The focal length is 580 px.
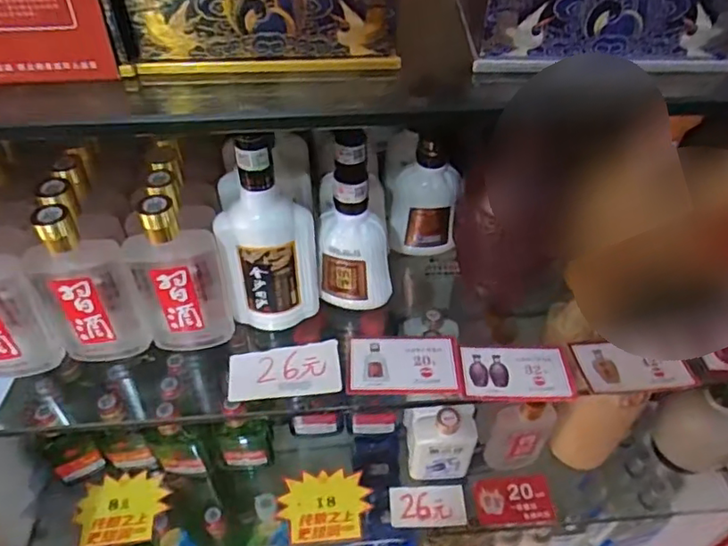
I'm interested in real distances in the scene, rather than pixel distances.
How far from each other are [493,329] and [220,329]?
0.34 m

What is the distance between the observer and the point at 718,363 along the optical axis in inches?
18.50

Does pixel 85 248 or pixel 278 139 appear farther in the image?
pixel 278 139

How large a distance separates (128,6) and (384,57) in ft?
0.38

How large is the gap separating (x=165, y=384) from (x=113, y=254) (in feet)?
0.85

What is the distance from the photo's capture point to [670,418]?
2.253 ft

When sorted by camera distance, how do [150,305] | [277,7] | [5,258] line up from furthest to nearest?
[150,305] > [5,258] > [277,7]

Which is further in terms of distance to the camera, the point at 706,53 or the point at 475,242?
the point at 475,242

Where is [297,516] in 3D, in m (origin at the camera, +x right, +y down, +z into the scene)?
(-0.077, 0.283, 0.670)

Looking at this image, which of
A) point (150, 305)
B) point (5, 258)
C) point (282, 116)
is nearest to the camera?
point (282, 116)

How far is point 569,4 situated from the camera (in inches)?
10.15

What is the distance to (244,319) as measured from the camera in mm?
490

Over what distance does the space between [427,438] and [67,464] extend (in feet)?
1.34

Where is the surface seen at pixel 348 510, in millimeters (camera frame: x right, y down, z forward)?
(-18, 279, 675)

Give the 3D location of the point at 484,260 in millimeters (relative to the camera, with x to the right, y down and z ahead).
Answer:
(98, -11, 469)

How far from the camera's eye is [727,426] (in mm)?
636

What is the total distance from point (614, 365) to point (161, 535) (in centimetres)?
64.8

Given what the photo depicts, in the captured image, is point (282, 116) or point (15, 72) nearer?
point (15, 72)

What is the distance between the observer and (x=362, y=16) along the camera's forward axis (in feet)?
0.86

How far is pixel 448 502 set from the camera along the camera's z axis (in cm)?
68.2

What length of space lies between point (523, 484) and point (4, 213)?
2.019 ft

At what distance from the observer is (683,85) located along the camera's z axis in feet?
0.99

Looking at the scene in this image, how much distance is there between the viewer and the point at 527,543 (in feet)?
3.26
